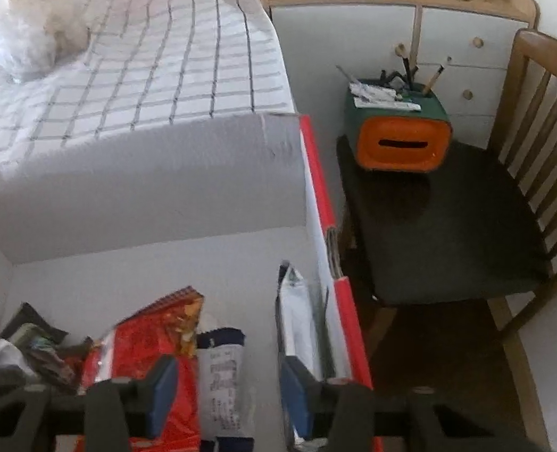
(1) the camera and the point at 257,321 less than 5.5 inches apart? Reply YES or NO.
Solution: NO.
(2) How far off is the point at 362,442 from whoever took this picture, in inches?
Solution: 2.5
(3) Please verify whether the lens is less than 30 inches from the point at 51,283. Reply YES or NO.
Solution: YES.
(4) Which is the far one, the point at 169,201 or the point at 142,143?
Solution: point at 169,201
